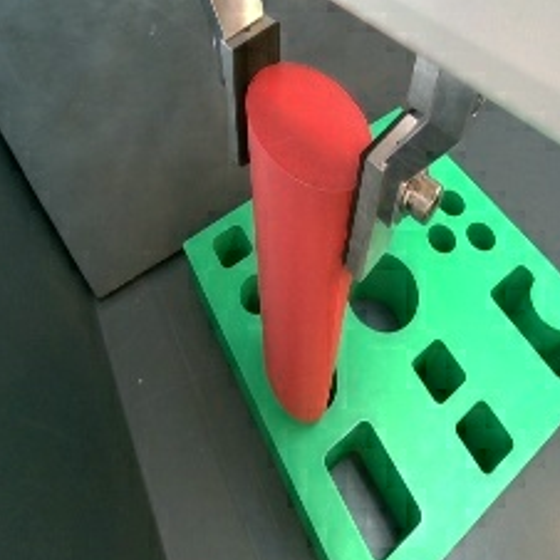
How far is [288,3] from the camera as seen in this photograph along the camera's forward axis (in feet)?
1.140

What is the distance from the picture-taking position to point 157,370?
316 mm

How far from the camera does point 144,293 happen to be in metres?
0.348

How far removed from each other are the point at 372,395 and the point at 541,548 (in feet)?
0.436

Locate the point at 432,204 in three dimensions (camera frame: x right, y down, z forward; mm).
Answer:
(45, -17, 114)

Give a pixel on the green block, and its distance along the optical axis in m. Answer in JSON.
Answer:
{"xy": [529, 412], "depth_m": 0.244}

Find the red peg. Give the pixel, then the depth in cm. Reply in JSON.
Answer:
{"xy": [301, 241], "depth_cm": 13.4}

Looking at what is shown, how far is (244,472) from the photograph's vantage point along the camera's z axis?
280 millimetres

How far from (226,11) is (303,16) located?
0.846 ft

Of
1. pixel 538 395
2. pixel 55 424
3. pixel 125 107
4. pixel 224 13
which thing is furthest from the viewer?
pixel 125 107

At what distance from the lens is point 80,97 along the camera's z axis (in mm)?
298

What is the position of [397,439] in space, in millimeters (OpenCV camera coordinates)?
(73, 74, 240)

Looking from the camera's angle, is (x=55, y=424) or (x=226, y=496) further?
(x=226, y=496)

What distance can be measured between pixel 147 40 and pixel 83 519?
25.9 centimetres

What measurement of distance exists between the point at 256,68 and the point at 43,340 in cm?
19.6

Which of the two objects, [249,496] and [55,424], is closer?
[55,424]

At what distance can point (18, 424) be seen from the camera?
0.188m

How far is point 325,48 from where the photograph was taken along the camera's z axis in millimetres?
373

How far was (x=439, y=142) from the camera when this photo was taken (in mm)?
100
